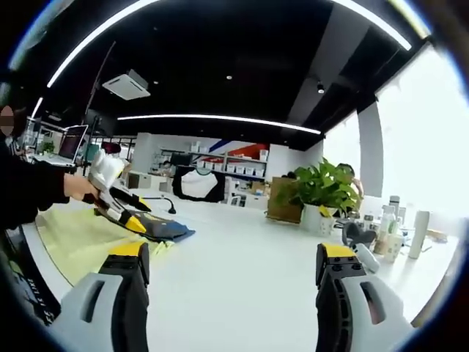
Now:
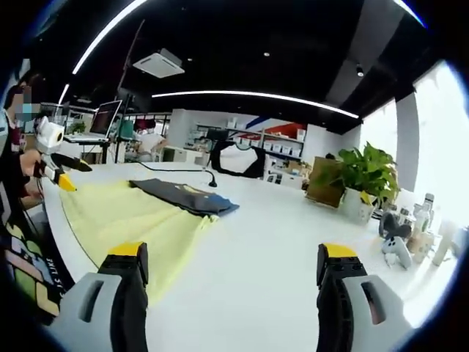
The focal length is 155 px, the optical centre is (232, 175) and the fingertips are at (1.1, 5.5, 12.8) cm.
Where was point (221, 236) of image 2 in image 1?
[178, 261]
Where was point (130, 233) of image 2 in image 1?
[96, 257]
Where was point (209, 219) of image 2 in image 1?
[165, 245]
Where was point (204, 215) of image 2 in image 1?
[160, 242]
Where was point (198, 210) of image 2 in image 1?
[155, 237]
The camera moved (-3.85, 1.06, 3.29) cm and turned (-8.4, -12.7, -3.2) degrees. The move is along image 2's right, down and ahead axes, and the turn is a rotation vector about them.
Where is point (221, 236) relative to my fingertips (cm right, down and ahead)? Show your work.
In image 1: (178, 261)
Lens distortion: too large to triangulate
Depth by eye ≈ 28.1 cm
Right of the camera ≈ -2.1 cm
Down from the camera ≈ 11.7 cm
From the fingertips = (right, down, depth) - fingertips = (-2.1, 11.7, 28.1) - (1.1, 5.5, 12.8) = (-3.2, 6.2, 15.3) cm
Between the fingers? no
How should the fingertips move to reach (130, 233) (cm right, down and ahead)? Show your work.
In image 1: (96, 257)
Lens distortion: too large to triangulate
Depth by eye ≈ 20.1 cm
Right of the camera ≈ -16.9 cm
Down from the camera ≈ 9.6 cm
From the fingertips = (right, down, depth) - fingertips = (-16.9, 9.6, 20.1) - (1.1, 5.5, 12.8) = (-18.0, 4.1, 7.3) cm
Between the fingers? no
